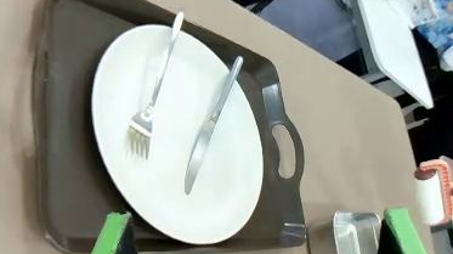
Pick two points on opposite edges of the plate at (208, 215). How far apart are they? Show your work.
Actual span: about 25.2 cm
Edges: (126, 33), (228, 237)
Span in pixels = sqrt((228 - 126)^2 + (237 - 33)^2) = 228 px
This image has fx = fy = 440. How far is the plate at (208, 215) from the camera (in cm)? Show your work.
Distance from the camera = focal length * actual span / span in pixels = 440 * 25.2 / 228 = 48.6 cm
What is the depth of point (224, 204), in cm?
50.1
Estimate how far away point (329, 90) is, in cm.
88.9
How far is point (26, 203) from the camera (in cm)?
33.4
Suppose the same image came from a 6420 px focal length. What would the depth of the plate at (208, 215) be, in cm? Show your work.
Distance from the camera = focal length * actual span / span in pixels = 6420 * 25.2 / 228 = 709.6 cm
